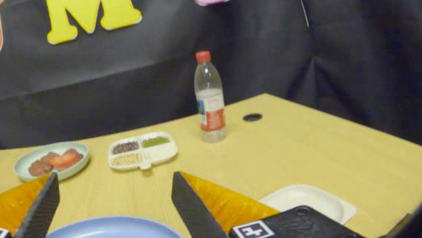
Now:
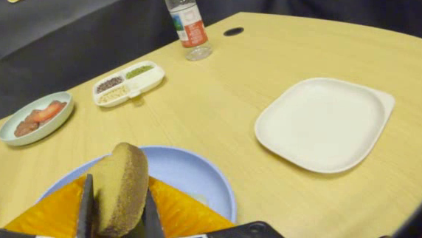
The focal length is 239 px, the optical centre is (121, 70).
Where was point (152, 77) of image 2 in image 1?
[165, 151]
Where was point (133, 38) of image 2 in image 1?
[158, 100]
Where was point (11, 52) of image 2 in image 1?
[41, 91]
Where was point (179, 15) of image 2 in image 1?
[203, 101]
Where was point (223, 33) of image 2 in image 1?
[242, 117]
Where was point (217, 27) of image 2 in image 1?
[238, 108]
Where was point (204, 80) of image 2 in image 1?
[210, 164]
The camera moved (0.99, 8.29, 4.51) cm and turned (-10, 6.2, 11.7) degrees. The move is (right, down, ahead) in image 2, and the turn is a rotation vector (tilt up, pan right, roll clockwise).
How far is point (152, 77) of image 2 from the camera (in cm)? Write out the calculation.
In image 1: (165, 151)
Lens distortion: too large to triangulate
Depth by eye ≈ 50.7 cm
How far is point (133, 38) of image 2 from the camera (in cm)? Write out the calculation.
In image 1: (158, 100)
Lens distortion: too large to triangulate
Depth by eye ≈ 83.3 cm
